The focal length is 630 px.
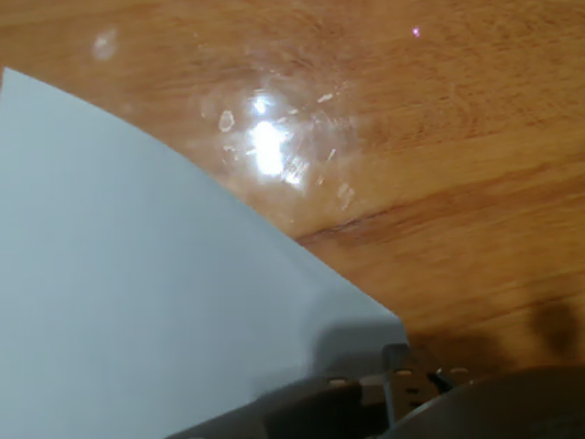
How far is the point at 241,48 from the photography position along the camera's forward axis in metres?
0.364

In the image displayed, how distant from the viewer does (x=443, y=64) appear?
1.196ft

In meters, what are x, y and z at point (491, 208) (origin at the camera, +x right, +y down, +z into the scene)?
(0.115, -0.006, 0.365)

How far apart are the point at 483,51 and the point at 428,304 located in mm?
149

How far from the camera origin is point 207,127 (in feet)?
1.197

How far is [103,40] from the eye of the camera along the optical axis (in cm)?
36.4

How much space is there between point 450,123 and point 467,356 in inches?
5.30

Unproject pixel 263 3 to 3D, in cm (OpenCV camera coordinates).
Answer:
(-1.6, -12.4, 36.4)

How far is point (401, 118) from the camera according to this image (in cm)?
36.4

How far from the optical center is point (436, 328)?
36.6 cm

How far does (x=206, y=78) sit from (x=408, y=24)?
12.0 centimetres

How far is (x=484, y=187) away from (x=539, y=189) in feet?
0.103

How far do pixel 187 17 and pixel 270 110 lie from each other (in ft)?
0.233

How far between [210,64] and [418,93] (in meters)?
0.121

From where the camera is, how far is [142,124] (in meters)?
0.365

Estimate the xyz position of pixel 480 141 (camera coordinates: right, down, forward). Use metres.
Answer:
(0.108, -0.045, 0.365)

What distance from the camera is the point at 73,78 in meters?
0.365

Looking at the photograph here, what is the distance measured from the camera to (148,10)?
0.364 m
